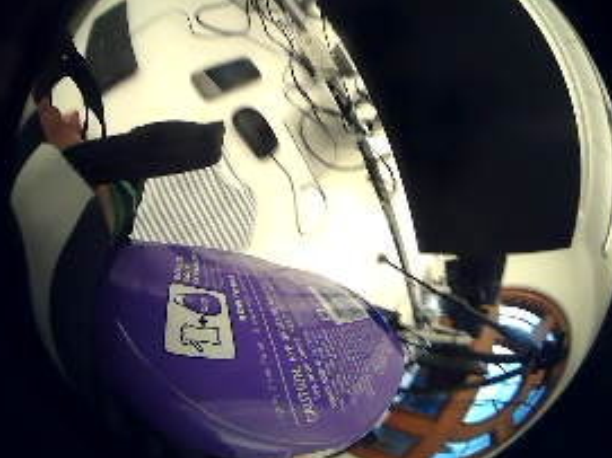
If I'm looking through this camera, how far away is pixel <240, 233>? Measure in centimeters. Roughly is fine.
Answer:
27
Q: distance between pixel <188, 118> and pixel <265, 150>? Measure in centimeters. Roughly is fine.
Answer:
15
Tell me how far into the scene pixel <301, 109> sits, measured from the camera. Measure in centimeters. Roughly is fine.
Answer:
34
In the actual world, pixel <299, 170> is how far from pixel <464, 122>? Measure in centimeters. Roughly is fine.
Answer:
31
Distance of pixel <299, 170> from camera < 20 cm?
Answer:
No
